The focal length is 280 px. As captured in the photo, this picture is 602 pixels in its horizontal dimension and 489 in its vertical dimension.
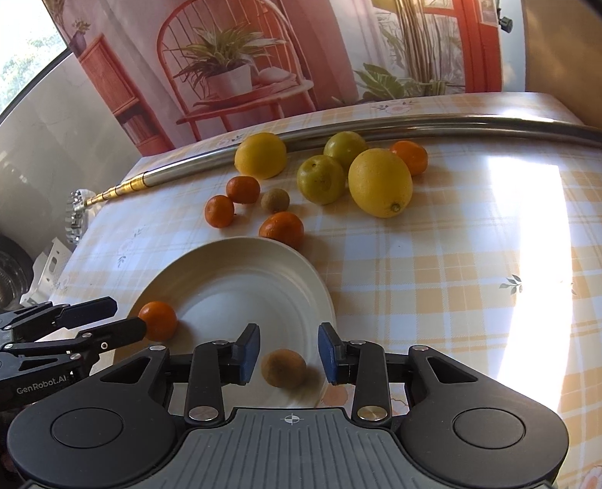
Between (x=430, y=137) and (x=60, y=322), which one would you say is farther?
(x=430, y=137)

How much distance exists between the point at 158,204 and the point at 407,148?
0.360 m

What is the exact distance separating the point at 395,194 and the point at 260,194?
6.61 inches

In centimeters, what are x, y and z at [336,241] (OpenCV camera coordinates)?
(3.1, -0.3, 25.0)

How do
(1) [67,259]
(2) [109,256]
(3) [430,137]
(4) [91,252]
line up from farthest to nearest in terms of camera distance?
(1) [67,259], (4) [91,252], (2) [109,256], (3) [430,137]

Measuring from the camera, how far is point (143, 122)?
853 millimetres

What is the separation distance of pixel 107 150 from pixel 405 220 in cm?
137.1

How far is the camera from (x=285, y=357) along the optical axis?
0.545 feet

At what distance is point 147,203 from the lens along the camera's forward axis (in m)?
0.425

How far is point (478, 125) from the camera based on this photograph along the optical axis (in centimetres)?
26.8

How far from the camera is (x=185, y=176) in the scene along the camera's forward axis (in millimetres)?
427

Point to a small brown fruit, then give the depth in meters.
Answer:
[283, 367], 0.163 meters

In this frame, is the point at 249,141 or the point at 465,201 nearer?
the point at 465,201

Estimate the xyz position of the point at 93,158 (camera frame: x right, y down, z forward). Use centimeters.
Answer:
(-97.1, -43.0, 105.9)

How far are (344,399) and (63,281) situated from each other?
19.92 inches

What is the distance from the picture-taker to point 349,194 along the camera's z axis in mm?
282

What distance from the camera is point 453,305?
0.179 meters

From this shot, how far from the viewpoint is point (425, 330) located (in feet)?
0.573
